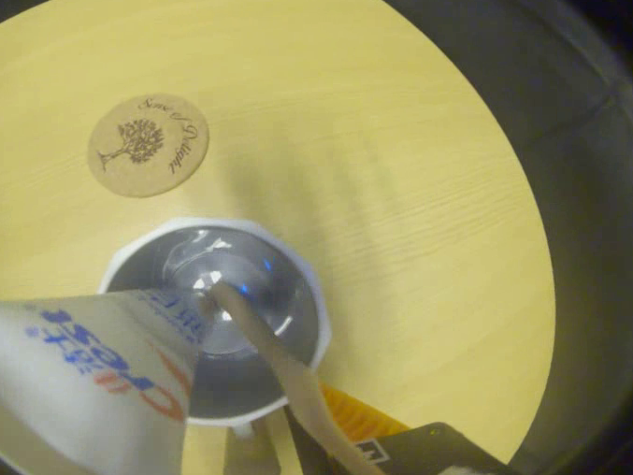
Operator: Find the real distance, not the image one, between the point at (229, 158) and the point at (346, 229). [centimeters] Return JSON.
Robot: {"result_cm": 10.1}
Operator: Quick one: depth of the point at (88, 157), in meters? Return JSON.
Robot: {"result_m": 0.169}
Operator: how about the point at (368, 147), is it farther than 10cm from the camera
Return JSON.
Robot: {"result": true}
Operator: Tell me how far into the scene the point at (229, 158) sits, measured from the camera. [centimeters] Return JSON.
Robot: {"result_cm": 19.9}
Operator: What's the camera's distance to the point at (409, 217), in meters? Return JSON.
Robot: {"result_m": 0.233}
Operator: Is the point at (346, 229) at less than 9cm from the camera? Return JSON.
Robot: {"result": false}
